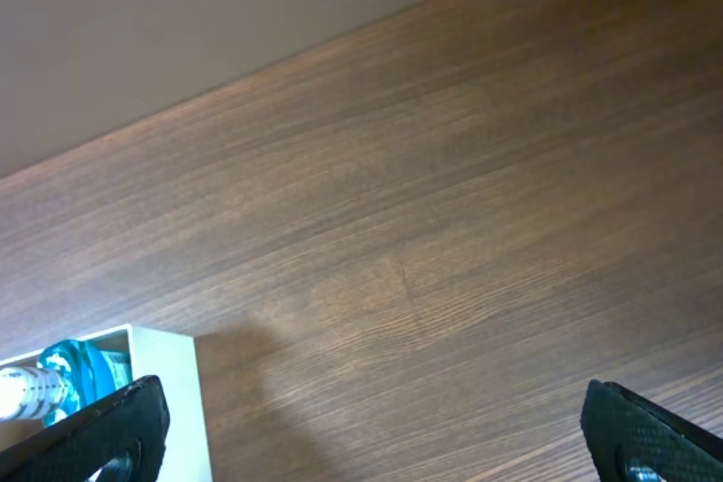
Measured against the claw, the bottle lies left.
The approach depth from the fingertips to the bottle is about seventeen centimetres.
